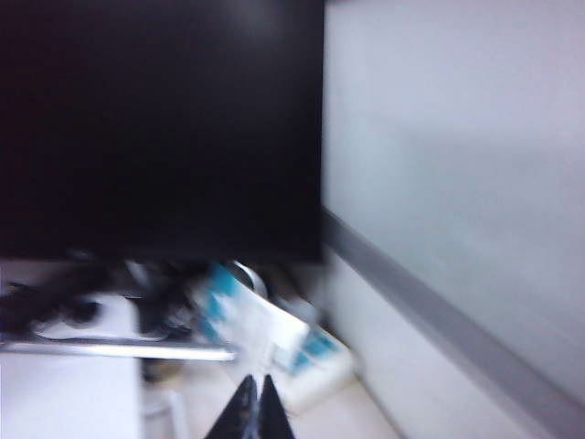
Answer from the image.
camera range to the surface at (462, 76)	28.9 centimetres.
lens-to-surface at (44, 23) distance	39.2 centimetres.
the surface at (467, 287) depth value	30.9 centimetres.
